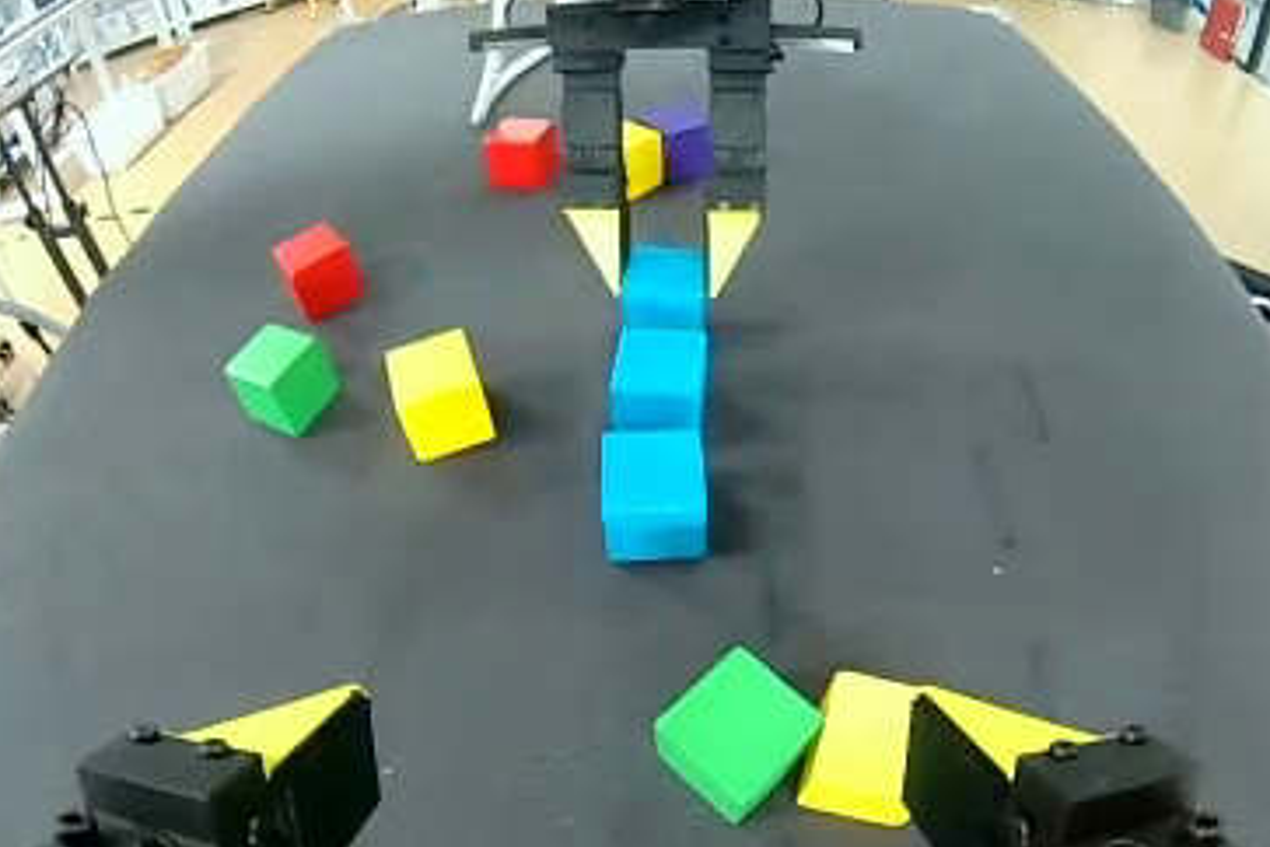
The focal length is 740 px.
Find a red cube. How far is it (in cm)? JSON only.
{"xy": [320, 271], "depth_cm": 29.9}
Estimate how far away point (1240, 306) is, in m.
0.311
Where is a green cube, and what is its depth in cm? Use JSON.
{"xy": [732, 736], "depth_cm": 16.5}
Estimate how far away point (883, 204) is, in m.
0.360
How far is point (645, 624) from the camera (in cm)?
21.7
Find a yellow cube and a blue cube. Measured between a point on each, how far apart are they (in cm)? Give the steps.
Yellow cube: pixel (446, 414), depth ≈ 24.7 cm
Blue cube: pixel (655, 467), depth ≈ 21.7 cm
Gap in the image plane ≈ 7.4 cm
Depth gap = 24.7 - 21.7 = 3.0 cm
Distance = √(gap in the image plane² + depth gap²) = √(7.4² + 3.0²) = 8.0 cm
